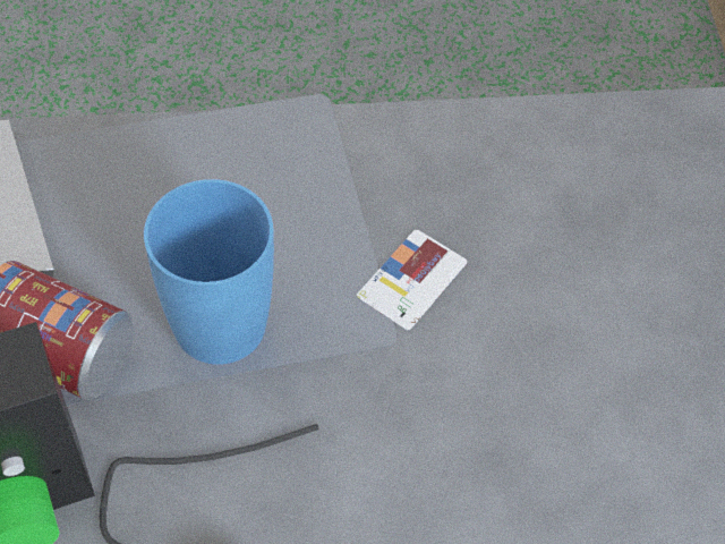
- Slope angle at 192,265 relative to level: 84 deg
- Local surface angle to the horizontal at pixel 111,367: 90 deg
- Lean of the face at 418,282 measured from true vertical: 90 deg
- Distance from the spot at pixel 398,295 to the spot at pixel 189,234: 18.2 centimeters
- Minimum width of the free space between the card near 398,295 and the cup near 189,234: 7.7 centimeters
